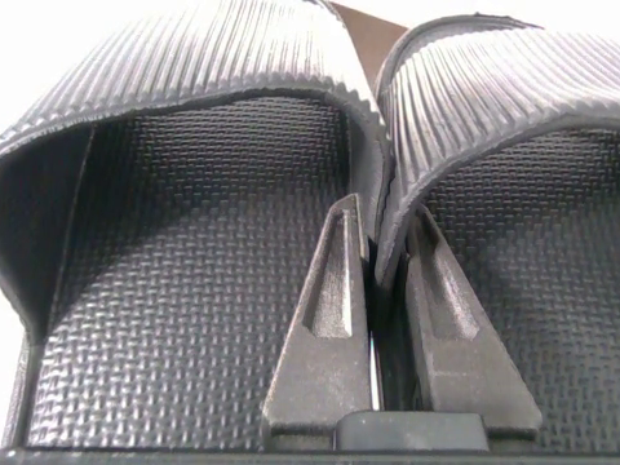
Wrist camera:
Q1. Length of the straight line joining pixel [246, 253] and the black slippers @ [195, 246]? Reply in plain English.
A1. I'd say 1.8 centimetres.

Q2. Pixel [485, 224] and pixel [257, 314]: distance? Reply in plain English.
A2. About 8.8 centimetres.

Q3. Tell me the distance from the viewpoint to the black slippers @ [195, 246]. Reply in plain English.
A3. Estimated at 15.5 centimetres.

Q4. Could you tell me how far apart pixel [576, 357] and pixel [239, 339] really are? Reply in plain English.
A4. About 11.5 centimetres, straight-line.

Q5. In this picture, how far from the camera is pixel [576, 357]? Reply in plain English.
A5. Looks like 13.8 centimetres.

